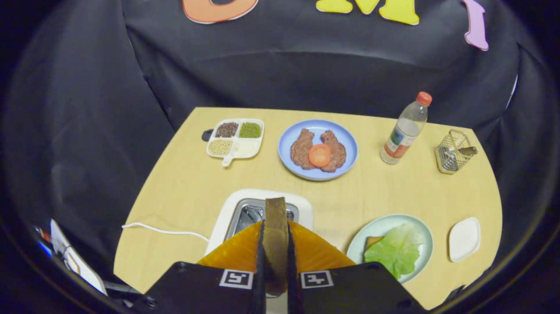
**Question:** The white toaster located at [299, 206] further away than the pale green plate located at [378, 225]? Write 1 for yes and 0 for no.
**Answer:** 0

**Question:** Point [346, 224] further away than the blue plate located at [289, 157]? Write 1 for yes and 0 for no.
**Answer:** 0

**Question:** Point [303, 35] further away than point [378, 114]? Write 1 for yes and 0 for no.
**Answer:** 0

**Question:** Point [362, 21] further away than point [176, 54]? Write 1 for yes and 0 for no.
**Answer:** 0

